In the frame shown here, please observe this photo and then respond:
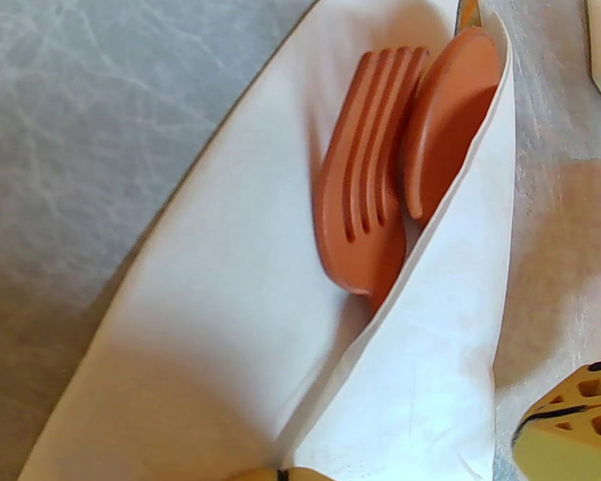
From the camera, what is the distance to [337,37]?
8.6cm

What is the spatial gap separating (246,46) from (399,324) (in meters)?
0.062

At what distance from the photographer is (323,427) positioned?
0.093 m

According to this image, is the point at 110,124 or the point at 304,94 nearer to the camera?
the point at 110,124

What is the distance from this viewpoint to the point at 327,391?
9.4 centimetres

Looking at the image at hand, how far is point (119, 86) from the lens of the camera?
0.061m

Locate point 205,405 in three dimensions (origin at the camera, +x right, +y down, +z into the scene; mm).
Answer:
(-16, 29, 78)

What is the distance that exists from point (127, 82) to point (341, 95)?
1.66 inches

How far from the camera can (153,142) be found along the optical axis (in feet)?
0.217

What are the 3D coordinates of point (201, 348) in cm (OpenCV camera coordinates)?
(-1.6, 1.8, 7.6)

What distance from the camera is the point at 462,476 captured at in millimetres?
132

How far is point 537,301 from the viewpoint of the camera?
17.6cm

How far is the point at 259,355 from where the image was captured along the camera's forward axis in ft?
0.276

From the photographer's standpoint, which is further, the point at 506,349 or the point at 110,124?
the point at 506,349

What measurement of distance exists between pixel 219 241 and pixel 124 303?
0.060ft

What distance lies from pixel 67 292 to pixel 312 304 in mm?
46

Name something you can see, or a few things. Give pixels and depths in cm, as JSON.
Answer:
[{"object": "orange fork", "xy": [362, 179], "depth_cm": 8.8}, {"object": "reddish-brown spoon bowl", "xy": [452, 116], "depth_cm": 8.9}, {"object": "napkin", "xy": [236, 263], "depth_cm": 7.8}]

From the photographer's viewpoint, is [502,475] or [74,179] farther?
[502,475]
